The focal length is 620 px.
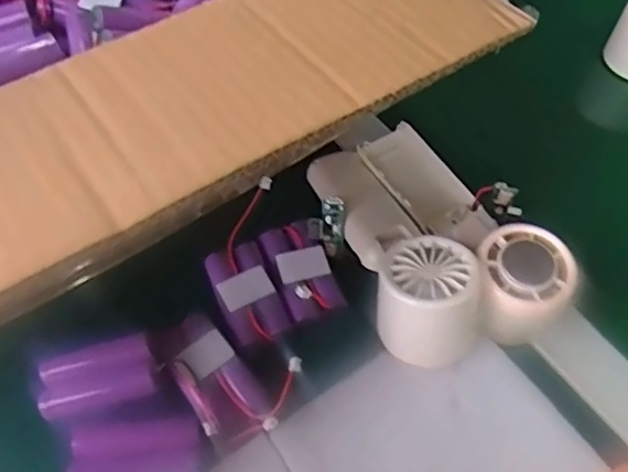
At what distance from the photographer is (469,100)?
0.575 meters

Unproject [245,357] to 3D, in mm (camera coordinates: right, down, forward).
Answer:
(-39, 69, 354)

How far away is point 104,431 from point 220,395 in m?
0.063

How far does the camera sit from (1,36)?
0.338m

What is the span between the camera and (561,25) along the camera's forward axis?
54.5cm

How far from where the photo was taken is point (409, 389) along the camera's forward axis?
0.351 m

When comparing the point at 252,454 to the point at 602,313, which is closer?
the point at 252,454

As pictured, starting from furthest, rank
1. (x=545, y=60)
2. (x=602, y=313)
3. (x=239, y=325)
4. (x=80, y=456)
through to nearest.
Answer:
(x=602, y=313), (x=545, y=60), (x=239, y=325), (x=80, y=456)

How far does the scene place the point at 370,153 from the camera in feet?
1.393

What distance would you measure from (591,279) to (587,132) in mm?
148

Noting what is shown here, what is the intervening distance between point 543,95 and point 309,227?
0.303 meters

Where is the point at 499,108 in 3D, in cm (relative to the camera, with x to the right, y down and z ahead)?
(17.2, -11.8, 57.8)

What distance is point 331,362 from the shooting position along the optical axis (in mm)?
359

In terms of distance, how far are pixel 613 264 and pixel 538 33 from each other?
0.762ft

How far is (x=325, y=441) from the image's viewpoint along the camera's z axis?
1.092ft

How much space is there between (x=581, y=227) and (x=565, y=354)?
26.7 cm

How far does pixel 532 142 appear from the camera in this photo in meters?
0.585

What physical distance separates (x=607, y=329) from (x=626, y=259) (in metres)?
0.078

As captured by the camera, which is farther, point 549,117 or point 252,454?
point 549,117

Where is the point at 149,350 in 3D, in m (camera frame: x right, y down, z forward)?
(-0.090, 0.062, 0.340)

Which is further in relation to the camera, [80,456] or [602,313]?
[602,313]

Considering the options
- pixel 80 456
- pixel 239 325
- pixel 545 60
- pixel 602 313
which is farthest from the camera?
pixel 602 313

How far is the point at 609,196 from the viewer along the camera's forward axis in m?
0.588
